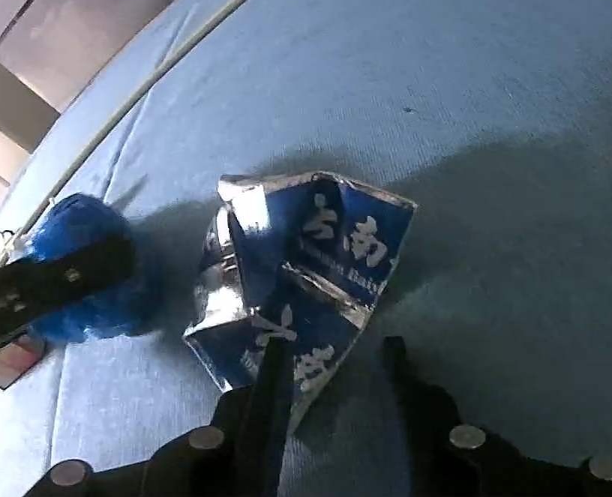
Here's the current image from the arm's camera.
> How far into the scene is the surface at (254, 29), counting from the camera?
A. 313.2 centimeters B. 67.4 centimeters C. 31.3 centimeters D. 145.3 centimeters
C.
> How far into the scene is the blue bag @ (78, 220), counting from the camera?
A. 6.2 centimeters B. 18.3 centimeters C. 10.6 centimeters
B.
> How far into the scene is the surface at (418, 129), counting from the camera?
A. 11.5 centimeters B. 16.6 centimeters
B.
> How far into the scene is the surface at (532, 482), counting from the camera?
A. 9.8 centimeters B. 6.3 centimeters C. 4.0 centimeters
B.
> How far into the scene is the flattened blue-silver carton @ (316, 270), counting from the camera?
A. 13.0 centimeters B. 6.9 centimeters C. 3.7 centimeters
A.
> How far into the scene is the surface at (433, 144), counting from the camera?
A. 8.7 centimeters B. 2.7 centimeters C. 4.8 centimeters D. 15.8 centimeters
D.
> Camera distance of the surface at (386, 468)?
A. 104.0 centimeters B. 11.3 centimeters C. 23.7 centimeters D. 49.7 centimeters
B.
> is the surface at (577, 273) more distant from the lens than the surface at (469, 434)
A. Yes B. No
A.
